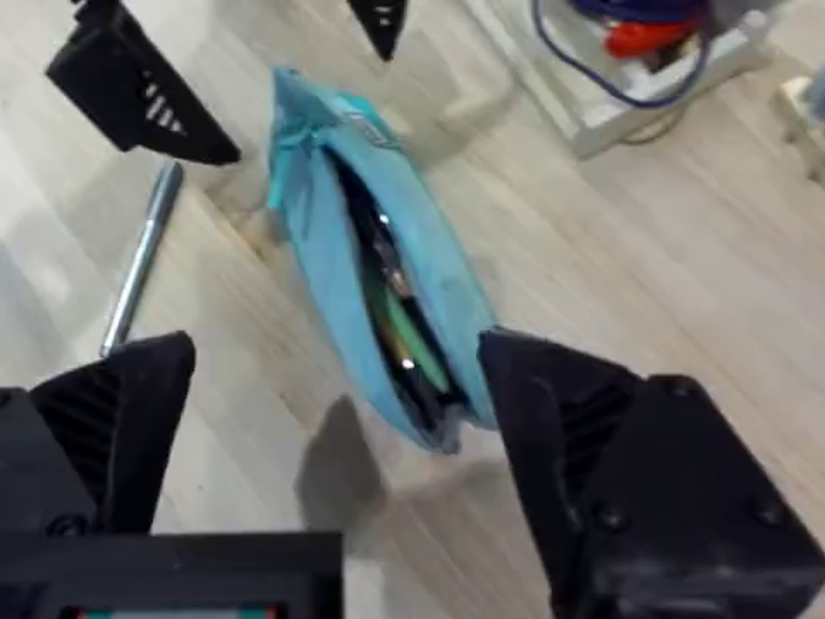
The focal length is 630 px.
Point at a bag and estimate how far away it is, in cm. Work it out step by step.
Location: (406, 336)
Endpoints: (284, 69), (459, 420)
Span in pixels = √((459 − 284)² + (420 − 69)²) = 392 px
Physical span ≈ 20.9 cm
Distance = focal length × physical span / span in pixels = 630 × 20.9 / 392 = 33.6 cm
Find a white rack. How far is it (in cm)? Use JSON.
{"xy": [593, 119], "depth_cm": 34.5}
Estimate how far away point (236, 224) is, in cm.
42.2
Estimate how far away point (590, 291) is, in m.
0.36
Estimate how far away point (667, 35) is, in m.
0.34
